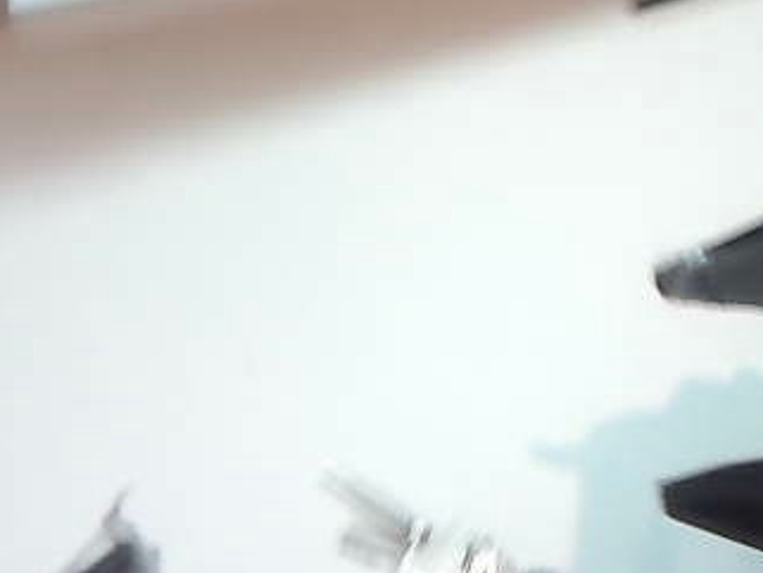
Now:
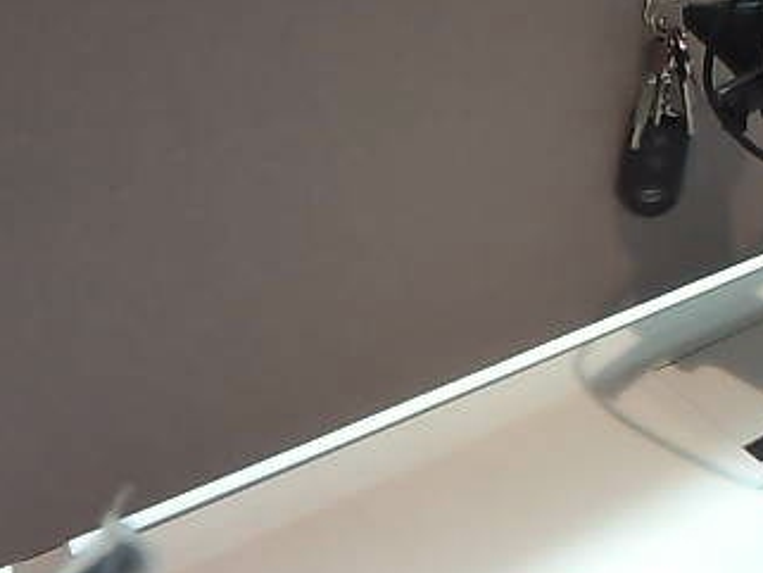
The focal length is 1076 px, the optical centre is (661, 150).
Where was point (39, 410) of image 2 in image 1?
out of view
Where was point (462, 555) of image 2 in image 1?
[377, 38]
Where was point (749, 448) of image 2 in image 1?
out of view
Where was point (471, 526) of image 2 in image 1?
[384, 22]
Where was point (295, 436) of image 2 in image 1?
out of view
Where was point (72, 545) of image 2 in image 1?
out of view
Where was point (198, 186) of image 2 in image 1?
out of view
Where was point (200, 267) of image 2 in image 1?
out of view
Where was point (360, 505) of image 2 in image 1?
out of view
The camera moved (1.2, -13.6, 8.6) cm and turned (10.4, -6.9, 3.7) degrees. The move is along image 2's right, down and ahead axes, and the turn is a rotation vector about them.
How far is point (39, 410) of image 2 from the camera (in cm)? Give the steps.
In image 1: out of view, so can't triangulate
Estimated depth ~ 43.6 cm
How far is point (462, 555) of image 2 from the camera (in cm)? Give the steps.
In image 1: (377, 38)
Lens distortion: small
Without the rotation = (377, 38) rotated by (-10.4, 6.9, -3.7) degrees = (512, 248)
Disparity in y = 248 - 555 = -307 px
Pixels from centre = 248 - 150 = 98 px
Depth = (focal length * move down - pixels from centre * move ahead) / disparity = (1076 * (-13.6) - 98 * 8.6) / (-307) = (-14633.6 - 842.8) / (-307) = -15476.4 / (-307) = 50.4 cm
